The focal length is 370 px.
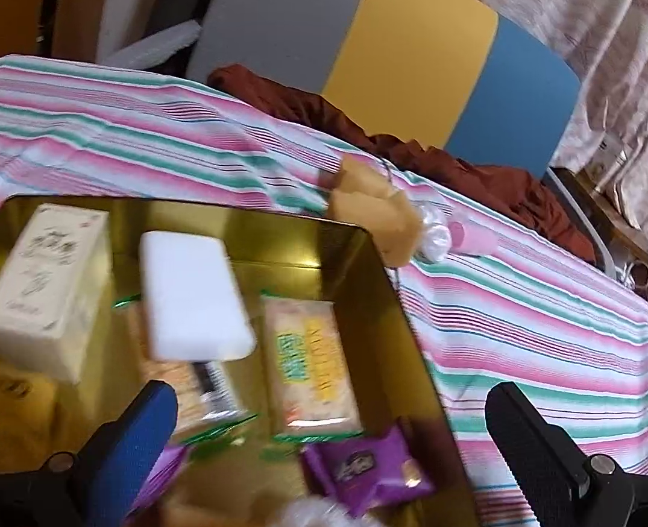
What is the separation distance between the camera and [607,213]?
0.977m

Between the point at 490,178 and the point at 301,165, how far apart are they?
0.456 metres

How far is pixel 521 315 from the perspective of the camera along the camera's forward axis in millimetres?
379

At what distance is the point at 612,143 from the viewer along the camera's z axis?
3.464 feet

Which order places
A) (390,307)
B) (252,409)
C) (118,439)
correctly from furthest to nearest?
1. (390,307)
2. (252,409)
3. (118,439)

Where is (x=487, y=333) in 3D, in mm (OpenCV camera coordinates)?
(157, 67, 330)

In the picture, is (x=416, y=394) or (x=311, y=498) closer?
(x=311, y=498)

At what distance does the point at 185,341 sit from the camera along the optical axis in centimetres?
18.2

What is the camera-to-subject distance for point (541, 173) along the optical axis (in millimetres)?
1042

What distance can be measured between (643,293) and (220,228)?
61.61 inches

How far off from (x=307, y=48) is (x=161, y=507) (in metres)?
0.976

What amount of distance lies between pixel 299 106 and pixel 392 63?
45.2 cm

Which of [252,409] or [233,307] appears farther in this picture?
[233,307]

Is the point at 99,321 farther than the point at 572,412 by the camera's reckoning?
No

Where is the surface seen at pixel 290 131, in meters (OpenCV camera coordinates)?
(-0.042, -0.167, 0.449)

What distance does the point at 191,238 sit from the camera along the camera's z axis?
9.48 inches

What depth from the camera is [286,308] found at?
24.0 centimetres

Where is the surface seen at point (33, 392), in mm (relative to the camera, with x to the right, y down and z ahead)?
(-149, 64, 138)

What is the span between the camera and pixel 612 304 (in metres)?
0.539

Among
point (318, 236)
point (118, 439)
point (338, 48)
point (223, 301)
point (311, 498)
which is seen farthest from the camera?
point (338, 48)

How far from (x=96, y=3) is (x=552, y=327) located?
1.535 meters

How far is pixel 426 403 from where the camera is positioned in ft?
0.655

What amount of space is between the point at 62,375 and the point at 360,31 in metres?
0.963
